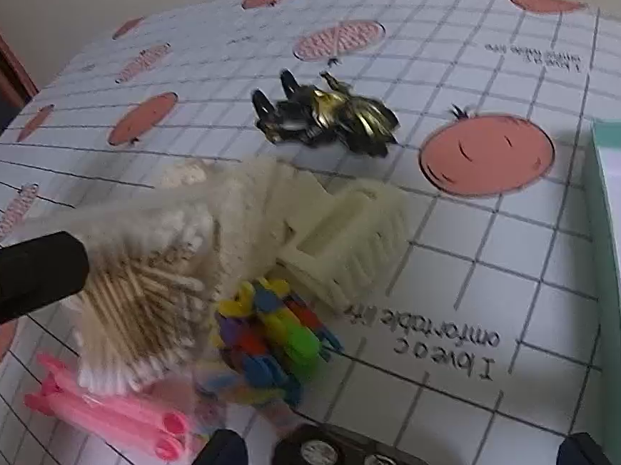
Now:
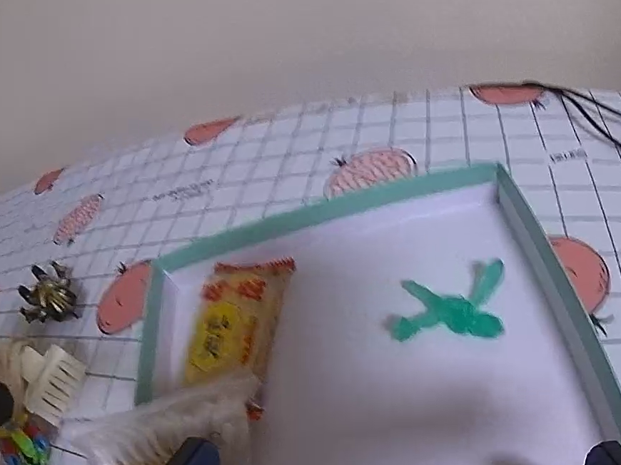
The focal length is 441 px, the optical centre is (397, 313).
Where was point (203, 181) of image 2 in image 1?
[564, 54]
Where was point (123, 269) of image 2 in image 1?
[461, 114]
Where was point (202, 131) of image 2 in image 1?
[534, 0]
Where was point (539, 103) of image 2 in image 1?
out of view
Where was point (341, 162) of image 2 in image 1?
out of view
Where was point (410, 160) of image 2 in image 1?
out of view
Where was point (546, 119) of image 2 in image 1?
out of view
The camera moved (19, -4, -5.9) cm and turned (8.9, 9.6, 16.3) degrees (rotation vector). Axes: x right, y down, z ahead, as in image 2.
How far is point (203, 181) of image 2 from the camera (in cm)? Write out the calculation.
In image 1: (564, 54)
Lens distortion: too large to triangulate
Estimated depth ≈ 34.3 cm
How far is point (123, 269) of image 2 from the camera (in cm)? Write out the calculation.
In image 1: (461, 114)
Lens distortion: too large to triangulate
Estimated depth ≈ 30.4 cm
